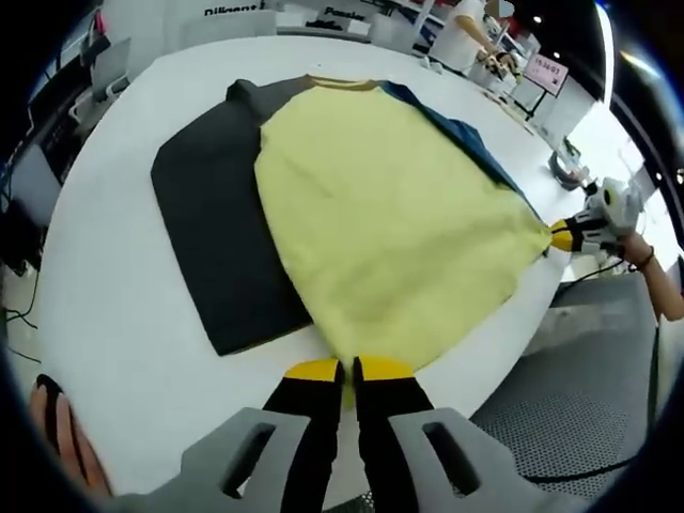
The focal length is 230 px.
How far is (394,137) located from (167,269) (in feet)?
0.90

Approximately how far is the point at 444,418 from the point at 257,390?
0.331 feet

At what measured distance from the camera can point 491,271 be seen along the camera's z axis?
0.19 metres

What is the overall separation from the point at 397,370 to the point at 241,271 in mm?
107

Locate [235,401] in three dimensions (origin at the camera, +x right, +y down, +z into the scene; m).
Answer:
(-0.064, 0.083, 0.099)

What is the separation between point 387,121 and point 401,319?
0.26 metres

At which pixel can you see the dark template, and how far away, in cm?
(214, 235), 13.7 cm

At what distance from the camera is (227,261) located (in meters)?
0.13

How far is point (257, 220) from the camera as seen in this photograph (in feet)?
0.49

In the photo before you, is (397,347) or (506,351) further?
(506,351)

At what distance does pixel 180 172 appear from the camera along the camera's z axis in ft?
0.48

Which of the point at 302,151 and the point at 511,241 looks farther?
the point at 511,241

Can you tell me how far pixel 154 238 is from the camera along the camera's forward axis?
4.88 inches

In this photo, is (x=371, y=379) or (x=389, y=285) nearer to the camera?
(x=371, y=379)

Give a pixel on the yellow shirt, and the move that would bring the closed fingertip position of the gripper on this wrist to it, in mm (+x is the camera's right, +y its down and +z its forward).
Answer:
(384, 214), offset (32, -84, 56)

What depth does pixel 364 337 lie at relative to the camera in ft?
0.42

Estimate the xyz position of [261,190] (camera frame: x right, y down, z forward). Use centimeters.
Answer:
(-6.6, -5.0, 16.0)

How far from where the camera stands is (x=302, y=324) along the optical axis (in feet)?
0.42

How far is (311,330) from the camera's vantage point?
0.429 ft
